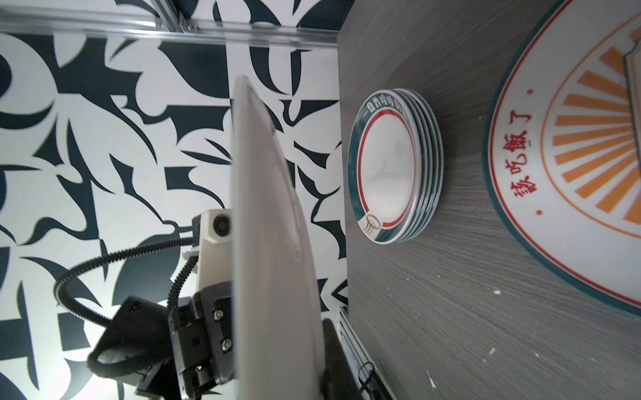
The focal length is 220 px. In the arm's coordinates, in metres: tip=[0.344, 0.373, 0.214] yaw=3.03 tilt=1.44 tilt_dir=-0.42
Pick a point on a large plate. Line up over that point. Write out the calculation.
Large plate: at (562, 150)
Spot straight below the gripper: right of the image
Offset right in the image ≈ -0.039 m
Offset up in the image ≈ 0.073 m
Image right, in the arm's axes = (cos(yaw), sin(yaw)) = (cos(3.03), sin(3.03)) = (-0.994, 0.111)
Image up, in the arm's axes = (-sin(yaw), cos(yaw)) = (-0.111, -0.994)
Move = offset right × image right + offset up × image up = -0.039 × (-0.994, 0.111) + 0.073 × (-0.111, -0.994) = (0.031, -0.077) m
Target = tip + move = (0.344, 0.373) + (0.031, -0.077) = (0.375, 0.296) m
Distance to move = √(0.031² + (-0.077)²) = 0.083 m
Lined up to begin with (within 0.02 m)? 0.083 ≥ 0.02, so no
